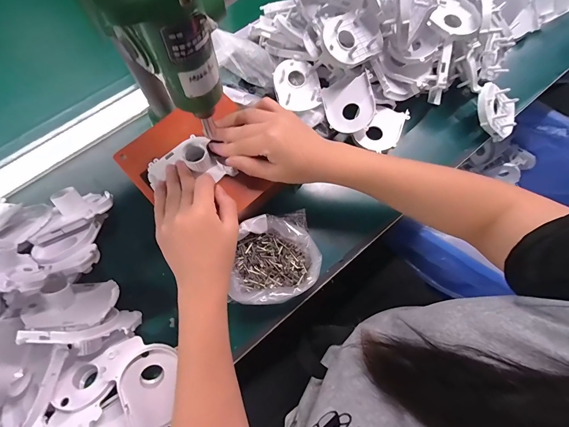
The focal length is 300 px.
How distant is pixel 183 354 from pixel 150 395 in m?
0.083

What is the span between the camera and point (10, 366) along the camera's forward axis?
11.86 inches

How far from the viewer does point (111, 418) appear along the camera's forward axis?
0.307 m

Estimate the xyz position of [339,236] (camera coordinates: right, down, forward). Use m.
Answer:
(0.074, 0.031, 0.408)

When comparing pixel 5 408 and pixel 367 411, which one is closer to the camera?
pixel 367 411

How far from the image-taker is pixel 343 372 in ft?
1.068

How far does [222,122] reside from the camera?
1.130ft

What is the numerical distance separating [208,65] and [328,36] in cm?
24.1

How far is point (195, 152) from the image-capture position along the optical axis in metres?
0.328

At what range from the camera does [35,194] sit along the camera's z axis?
1.279 ft

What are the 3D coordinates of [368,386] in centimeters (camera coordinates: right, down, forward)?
(8.1, 16.6, 29.1)

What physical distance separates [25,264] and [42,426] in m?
0.153

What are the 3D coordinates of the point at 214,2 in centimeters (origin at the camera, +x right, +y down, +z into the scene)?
(-5.0, -15.2, 21.8)

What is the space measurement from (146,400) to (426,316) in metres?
0.296

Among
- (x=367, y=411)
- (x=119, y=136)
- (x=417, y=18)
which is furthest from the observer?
(x=119, y=136)

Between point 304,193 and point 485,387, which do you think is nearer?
point 485,387

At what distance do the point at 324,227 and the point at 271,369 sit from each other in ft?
1.442

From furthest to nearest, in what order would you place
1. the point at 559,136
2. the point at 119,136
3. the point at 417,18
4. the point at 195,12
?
1. the point at 559,136
2. the point at 119,136
3. the point at 417,18
4. the point at 195,12

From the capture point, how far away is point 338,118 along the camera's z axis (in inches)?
16.54

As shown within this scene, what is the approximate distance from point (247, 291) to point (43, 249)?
0.231m

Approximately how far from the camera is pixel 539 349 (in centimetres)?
20.9

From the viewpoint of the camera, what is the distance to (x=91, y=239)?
0.342 m

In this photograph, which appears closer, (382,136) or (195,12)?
(195,12)
